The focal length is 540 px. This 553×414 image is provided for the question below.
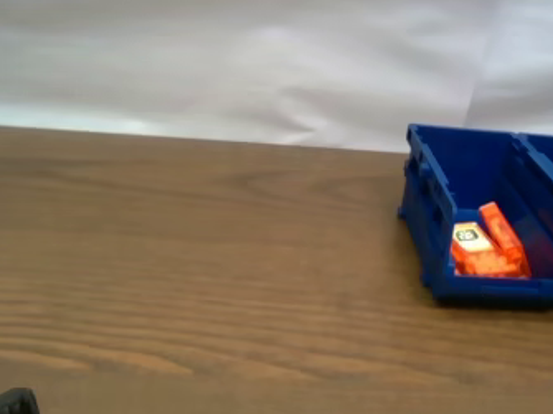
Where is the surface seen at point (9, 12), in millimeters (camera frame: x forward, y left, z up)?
(569, 278, 203)

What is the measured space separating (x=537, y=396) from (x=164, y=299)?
25.2cm

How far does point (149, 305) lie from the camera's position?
0.37 meters

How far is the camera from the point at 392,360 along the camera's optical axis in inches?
13.36

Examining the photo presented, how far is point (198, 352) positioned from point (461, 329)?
182 mm

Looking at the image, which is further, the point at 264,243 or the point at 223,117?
the point at 223,117

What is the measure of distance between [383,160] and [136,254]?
31.1 centimetres

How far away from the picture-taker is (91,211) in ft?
1.56

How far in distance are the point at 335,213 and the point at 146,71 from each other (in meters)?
0.27

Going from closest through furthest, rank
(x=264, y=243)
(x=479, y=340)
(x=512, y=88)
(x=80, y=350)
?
1. (x=80, y=350)
2. (x=479, y=340)
3. (x=264, y=243)
4. (x=512, y=88)

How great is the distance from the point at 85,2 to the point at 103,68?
6.8 cm

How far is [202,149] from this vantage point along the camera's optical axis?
0.61 meters

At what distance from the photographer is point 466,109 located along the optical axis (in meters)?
0.60

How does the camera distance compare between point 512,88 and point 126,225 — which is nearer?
point 126,225

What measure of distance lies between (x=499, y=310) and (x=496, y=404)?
0.09 metres

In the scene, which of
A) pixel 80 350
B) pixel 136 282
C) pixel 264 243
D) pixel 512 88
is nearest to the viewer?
pixel 80 350

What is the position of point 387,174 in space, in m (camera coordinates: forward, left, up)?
(0.579, -0.120, 0.035)

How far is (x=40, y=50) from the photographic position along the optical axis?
58.7cm

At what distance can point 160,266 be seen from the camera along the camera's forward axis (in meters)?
0.41

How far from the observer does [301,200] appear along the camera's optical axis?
51.6cm

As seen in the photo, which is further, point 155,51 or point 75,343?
point 155,51

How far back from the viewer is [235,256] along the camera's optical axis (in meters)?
0.43

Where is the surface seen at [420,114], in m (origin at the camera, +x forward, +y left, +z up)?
(0.601, -0.161, 0.103)
